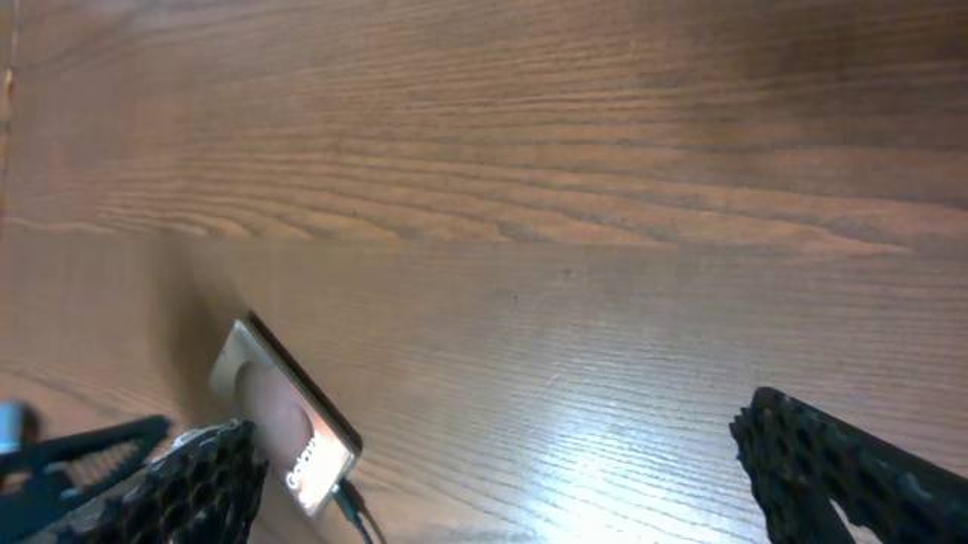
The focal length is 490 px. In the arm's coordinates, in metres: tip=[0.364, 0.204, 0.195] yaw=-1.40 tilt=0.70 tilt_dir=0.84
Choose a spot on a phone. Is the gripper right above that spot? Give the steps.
Phone: at (307, 438)
Spot straight below the gripper: (648, 365)
Gap right in the picture ≈ -0.255 m
Gap up in the picture ≈ -0.069 m
Picture right, in the arm's axes = (cos(yaw), sin(yaw)) = (cos(-1.40), sin(-1.40)) = (0.170, -0.985)
Picture up, in the arm's axes = (-sin(yaw), cos(yaw)) = (0.985, 0.170)
Move = gap right * picture right + gap up * picture up = -0.255 * (0.170, -0.985) + (-0.069) * (0.985, 0.170) = (-0.111, 0.239) m
New position = tip + move = (0.364, 0.204) + (-0.111, 0.239) = (0.253, 0.443) m
Distance to move = sqrt((-0.111)^2 + 0.239^2) = 0.264 m
Lined up (within 0.02 m)? 0.264 >= 0.02, so no
